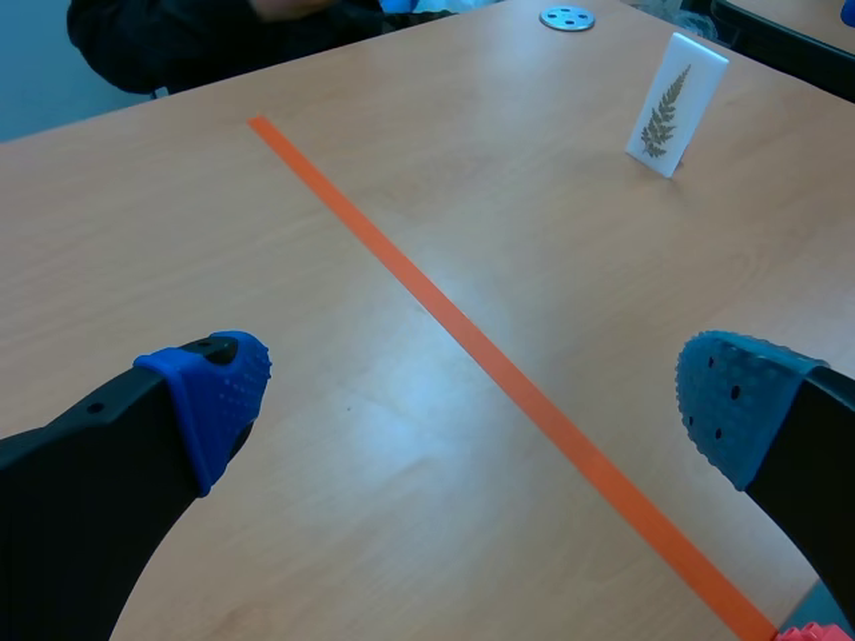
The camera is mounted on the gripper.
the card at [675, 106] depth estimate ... 46.8 centimetres
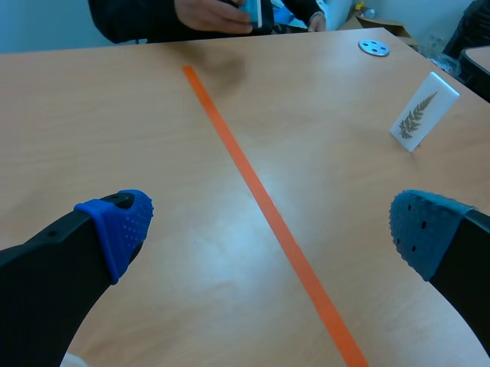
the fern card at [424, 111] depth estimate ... 45.8 centimetres
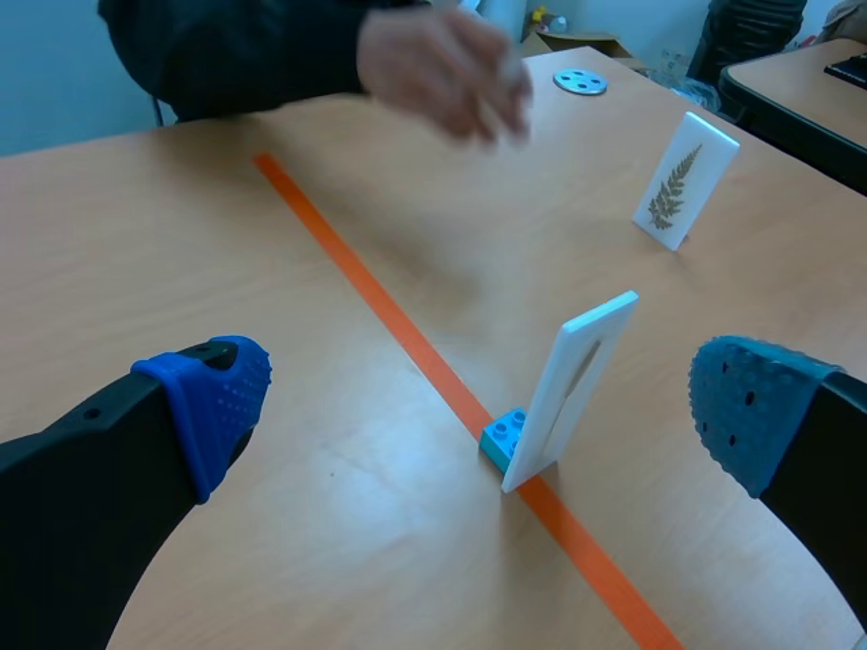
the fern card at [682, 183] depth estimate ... 47.9 centimetres
